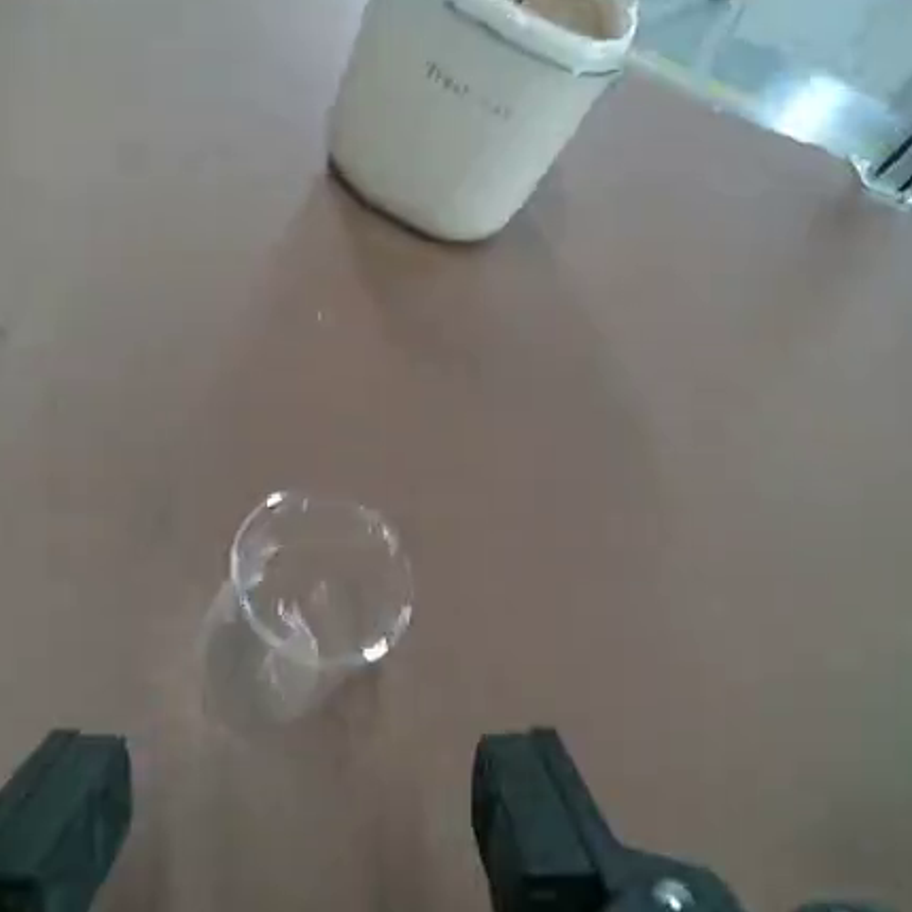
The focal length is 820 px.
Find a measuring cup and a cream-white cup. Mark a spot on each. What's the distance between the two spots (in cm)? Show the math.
Measuring cup: at (312, 607), depth ~ 32.7 cm
Cream-white cup: at (471, 109), depth ~ 41.0 cm
Difference in the image plane ~ 25.0 cm
Depth difference = 41.0 - 32.7 = 8.3 cm
Distance = sqrt(difference in the image plane**2 + depth difference**2) = sqrt(25.0**2 + 8.3**2) = 26.3 cm
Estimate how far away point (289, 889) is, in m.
0.27
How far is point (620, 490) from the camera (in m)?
0.43
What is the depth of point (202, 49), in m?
0.51
